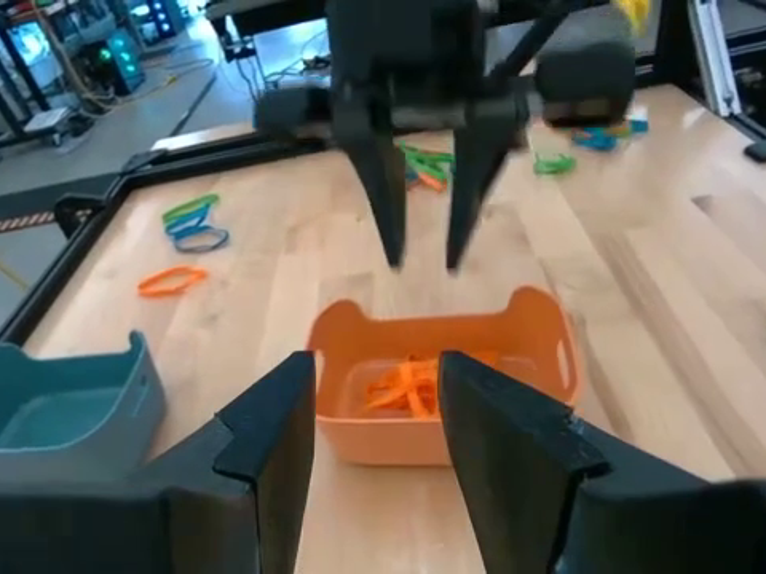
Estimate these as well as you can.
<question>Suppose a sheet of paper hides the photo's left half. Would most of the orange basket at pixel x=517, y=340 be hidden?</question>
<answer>no</answer>
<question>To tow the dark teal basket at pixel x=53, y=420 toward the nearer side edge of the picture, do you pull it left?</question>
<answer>yes</answer>
